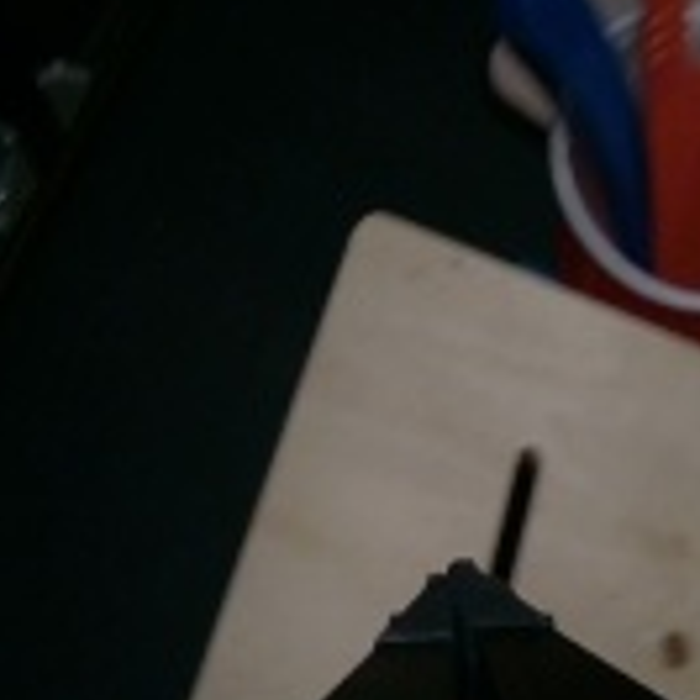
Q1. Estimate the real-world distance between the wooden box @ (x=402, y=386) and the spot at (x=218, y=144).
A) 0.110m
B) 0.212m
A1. B) 0.212m

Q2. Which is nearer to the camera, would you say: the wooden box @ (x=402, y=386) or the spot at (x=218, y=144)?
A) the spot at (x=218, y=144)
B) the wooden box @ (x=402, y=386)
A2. B) the wooden box @ (x=402, y=386)

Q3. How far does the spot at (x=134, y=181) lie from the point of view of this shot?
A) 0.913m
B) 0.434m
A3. B) 0.434m

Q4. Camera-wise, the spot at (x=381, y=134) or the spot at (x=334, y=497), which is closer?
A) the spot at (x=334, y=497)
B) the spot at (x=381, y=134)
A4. A) the spot at (x=334, y=497)

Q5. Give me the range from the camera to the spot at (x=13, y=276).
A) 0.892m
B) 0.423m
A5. B) 0.423m

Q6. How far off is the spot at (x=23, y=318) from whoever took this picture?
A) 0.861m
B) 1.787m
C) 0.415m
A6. C) 0.415m

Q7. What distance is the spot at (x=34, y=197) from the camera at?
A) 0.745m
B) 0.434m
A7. B) 0.434m

